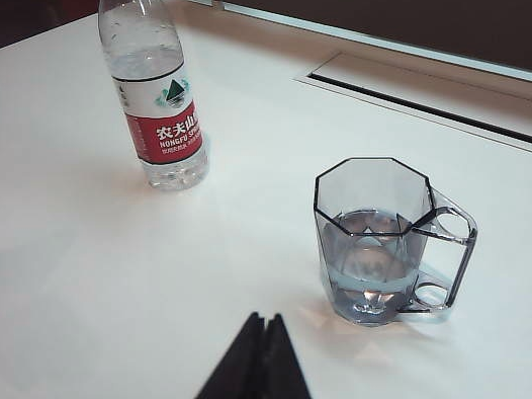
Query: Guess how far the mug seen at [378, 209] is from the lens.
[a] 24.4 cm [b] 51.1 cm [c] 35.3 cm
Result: c
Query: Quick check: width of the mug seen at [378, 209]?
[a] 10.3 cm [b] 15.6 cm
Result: a
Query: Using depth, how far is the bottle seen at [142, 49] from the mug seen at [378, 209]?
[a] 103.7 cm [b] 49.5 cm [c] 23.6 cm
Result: c
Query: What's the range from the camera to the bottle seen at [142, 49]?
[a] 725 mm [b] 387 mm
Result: b
